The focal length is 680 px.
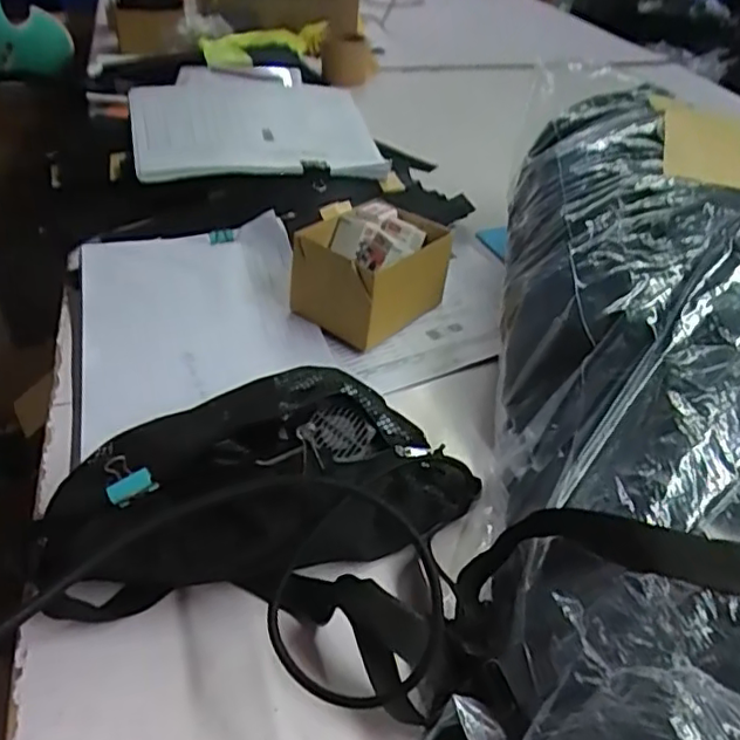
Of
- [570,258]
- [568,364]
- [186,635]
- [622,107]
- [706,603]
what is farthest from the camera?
[622,107]

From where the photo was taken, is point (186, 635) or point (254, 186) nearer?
point (186, 635)

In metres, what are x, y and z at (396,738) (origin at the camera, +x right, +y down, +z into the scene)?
(0.015, 0.203, 0.373)

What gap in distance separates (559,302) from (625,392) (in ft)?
0.279

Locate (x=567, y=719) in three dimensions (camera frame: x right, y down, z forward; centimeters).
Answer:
(8.9, 15.8, 30.6)

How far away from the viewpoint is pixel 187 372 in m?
0.604

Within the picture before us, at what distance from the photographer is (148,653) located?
15.84 inches

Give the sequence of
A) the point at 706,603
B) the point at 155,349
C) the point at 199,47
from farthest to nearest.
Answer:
1. the point at 199,47
2. the point at 155,349
3. the point at 706,603

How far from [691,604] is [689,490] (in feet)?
0.261

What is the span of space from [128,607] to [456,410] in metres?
0.320

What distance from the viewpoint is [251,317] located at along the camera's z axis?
65.5cm

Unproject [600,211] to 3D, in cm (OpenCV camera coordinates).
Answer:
(18.3, -12.6, 53.8)

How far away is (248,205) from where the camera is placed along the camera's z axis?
0.802 meters

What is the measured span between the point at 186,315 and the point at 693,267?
0.425m

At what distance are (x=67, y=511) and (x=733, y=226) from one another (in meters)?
0.494

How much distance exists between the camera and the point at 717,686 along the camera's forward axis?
289 millimetres

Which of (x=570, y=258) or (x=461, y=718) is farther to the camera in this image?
(x=570, y=258)

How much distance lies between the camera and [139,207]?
2.584 ft

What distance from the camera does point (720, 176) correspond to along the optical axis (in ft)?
1.760

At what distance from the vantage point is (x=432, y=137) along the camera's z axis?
119.7cm

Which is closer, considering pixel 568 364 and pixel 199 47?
pixel 568 364

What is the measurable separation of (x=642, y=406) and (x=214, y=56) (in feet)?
3.518

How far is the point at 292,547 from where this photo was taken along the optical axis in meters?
0.392
